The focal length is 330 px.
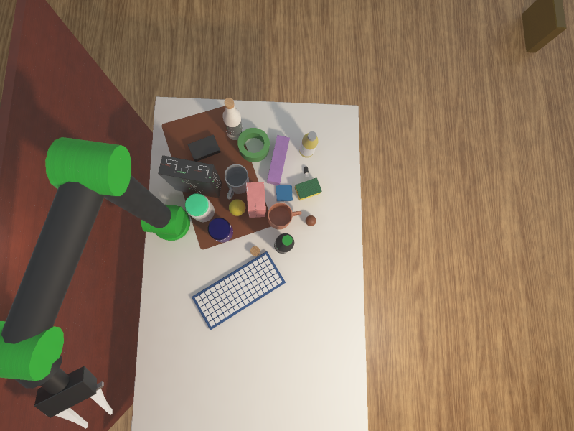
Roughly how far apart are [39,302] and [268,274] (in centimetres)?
68.1

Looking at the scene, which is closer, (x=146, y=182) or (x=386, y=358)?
(x=146, y=182)

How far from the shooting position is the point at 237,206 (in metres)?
1.13

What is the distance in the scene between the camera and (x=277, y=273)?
1150 mm

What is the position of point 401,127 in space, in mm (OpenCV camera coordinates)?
(726, -558, 2071)

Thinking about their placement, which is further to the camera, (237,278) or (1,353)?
(237,278)

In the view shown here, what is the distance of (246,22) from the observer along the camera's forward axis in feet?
6.89

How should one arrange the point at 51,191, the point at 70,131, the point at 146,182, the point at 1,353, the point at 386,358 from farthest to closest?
the point at 386,358 → the point at 146,182 → the point at 70,131 → the point at 51,191 → the point at 1,353

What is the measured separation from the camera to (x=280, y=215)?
1.19m

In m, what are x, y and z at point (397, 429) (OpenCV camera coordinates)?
(0.607, 1.174, 1.788)

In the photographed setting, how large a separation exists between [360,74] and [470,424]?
2164 millimetres

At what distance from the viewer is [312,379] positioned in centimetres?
111.8

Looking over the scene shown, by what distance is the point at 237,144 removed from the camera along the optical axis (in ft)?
3.86

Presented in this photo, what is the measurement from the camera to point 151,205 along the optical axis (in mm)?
829

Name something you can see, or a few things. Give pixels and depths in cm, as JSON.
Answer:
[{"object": "mug", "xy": [236, 179], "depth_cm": 120.1}, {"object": "box", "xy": [255, 199], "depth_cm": 104.3}, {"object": "ball", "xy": [237, 207], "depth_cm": 113.0}]

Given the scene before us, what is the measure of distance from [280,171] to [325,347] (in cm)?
64.1

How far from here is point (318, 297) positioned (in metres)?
1.16

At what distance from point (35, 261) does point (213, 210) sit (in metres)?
0.61
